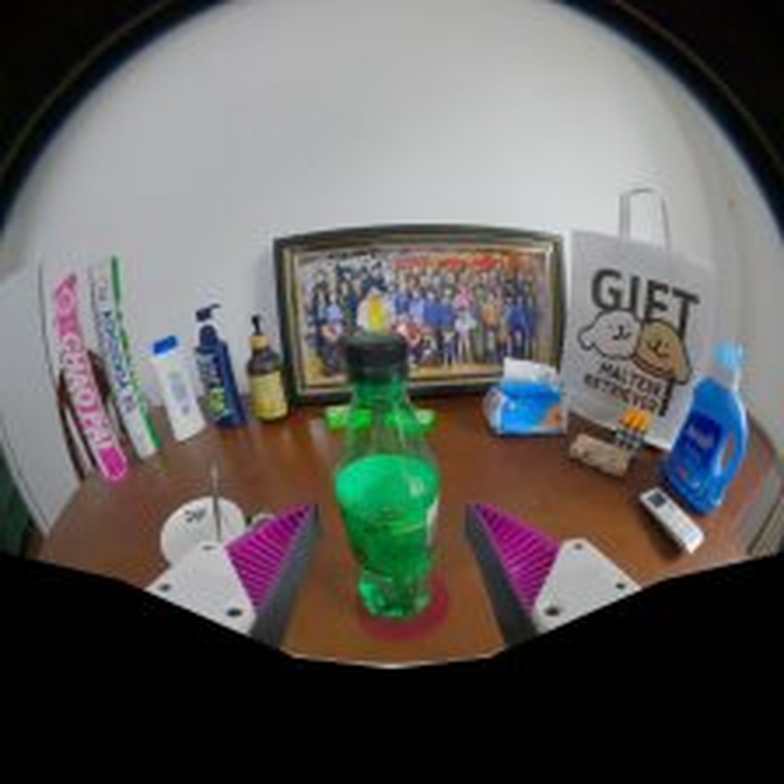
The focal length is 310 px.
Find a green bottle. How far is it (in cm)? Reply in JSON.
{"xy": [386, 470], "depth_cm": 15.0}
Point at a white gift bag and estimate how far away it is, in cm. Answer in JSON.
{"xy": [642, 316], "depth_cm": 36.9}
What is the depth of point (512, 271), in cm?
57.9
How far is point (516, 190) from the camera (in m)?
0.56
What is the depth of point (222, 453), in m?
0.48
